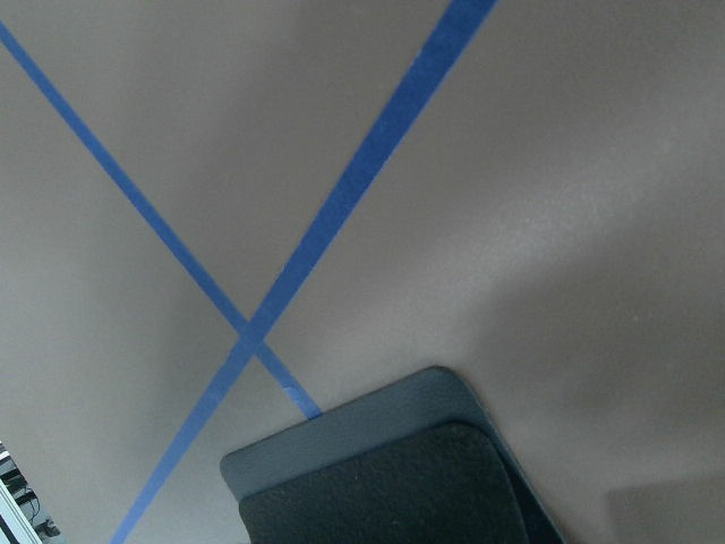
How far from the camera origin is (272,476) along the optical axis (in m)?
0.242

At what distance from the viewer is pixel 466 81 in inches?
5.54

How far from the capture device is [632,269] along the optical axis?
0.132 meters

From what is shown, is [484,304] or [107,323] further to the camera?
[107,323]

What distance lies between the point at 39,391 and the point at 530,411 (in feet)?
1.222

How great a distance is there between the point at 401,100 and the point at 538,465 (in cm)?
12.1

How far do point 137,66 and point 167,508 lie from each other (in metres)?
0.257

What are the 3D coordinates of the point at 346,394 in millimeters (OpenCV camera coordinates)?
(-7, 49, 205)

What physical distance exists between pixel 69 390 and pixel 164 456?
0.101 m

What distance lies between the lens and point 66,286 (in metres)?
0.310

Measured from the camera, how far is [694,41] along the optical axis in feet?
0.362

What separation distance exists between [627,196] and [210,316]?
0.585ft

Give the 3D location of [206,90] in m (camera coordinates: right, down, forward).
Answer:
(-0.059, -0.068, 0.196)

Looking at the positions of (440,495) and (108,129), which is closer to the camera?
(440,495)

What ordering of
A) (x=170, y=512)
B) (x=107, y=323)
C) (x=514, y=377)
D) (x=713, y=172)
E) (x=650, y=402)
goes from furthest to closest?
(x=170, y=512) → (x=107, y=323) → (x=514, y=377) → (x=650, y=402) → (x=713, y=172)

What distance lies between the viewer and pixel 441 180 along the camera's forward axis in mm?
154

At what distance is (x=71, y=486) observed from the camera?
1.345 feet

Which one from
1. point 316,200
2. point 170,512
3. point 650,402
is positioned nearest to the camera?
point 650,402

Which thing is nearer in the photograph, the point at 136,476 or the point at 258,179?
the point at 258,179

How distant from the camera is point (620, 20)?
4.60 inches

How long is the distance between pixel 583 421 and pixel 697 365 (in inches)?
1.40

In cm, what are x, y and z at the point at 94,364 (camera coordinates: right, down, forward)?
(-16.5, 5.8, 32.0)

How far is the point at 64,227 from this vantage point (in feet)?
0.953
